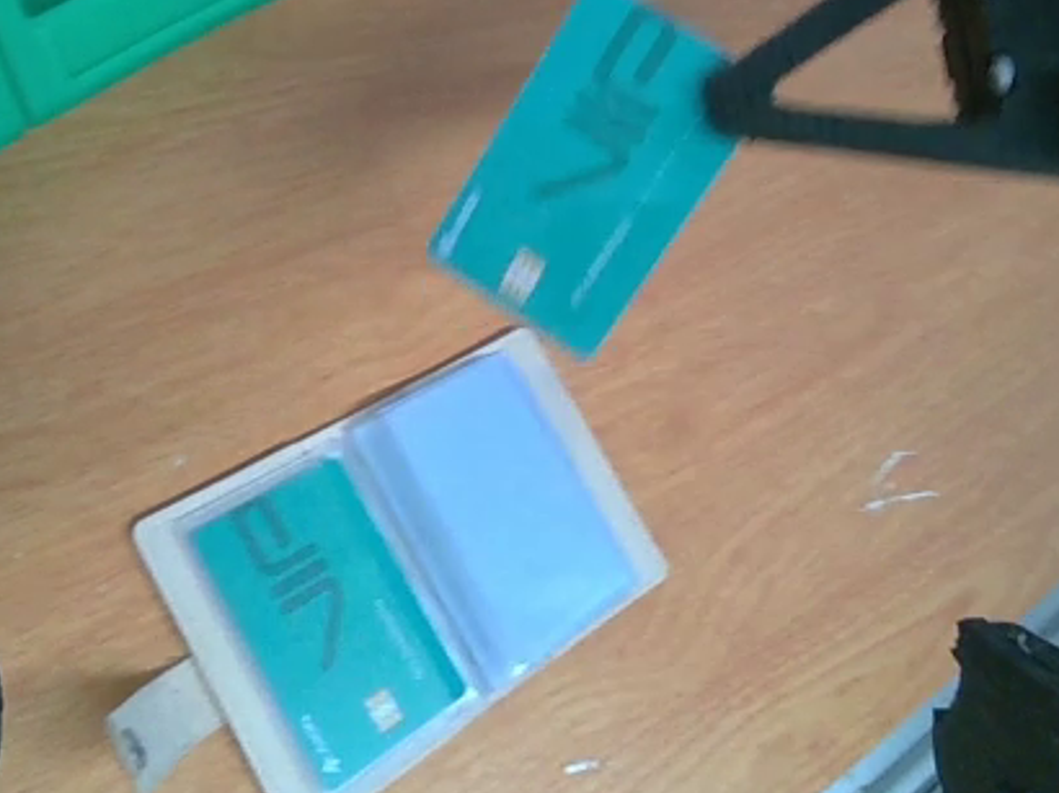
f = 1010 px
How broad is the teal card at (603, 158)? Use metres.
About 0.051 metres.
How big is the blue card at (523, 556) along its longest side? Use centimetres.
About 9.8 centimetres.
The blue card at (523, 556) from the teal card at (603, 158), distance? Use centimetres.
About 14.8 centimetres.
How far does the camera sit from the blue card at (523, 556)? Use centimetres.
About 33.9 centimetres.
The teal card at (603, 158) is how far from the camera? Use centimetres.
About 25.3 centimetres.
